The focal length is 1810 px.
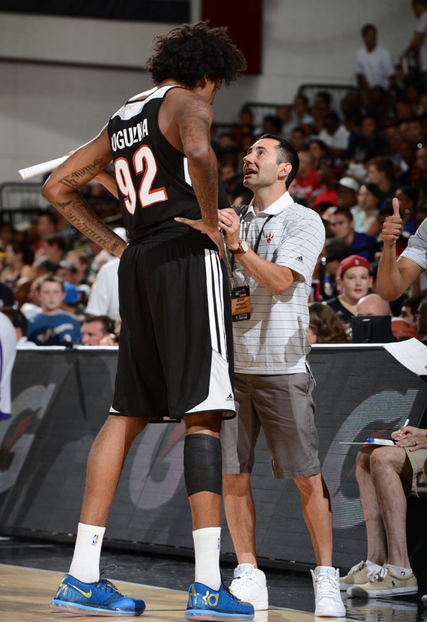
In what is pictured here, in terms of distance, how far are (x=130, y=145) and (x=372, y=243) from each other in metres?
9.51

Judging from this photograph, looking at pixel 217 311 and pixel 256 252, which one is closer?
pixel 217 311

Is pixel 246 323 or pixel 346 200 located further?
pixel 346 200

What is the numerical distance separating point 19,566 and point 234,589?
2.50 metres

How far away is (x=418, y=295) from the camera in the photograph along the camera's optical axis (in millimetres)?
14312

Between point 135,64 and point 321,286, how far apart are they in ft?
61.6

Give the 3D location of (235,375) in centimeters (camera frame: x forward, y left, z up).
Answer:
(817, -10, -29)

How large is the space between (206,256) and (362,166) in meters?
18.7

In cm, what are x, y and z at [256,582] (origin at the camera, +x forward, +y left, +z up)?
(786, -18, -118)

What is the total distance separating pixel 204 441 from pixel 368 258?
10285 mm

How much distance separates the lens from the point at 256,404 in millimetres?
8094

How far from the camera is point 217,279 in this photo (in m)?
6.98

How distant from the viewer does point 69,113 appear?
34.4 m

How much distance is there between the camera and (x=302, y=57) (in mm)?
34469

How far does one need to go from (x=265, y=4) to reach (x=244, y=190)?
12.7m

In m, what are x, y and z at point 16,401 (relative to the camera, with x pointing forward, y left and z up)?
(13.24, 1.44, -0.66)

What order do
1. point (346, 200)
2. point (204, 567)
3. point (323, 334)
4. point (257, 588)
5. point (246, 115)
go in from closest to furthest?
point (204, 567) → point (257, 588) → point (323, 334) → point (346, 200) → point (246, 115)

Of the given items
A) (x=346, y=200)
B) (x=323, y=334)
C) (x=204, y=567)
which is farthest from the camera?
(x=346, y=200)

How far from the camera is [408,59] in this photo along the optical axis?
100ft

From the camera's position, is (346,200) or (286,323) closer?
(286,323)

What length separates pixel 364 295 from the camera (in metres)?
14.1

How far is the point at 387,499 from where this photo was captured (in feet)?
28.4

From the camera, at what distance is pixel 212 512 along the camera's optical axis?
6727 millimetres
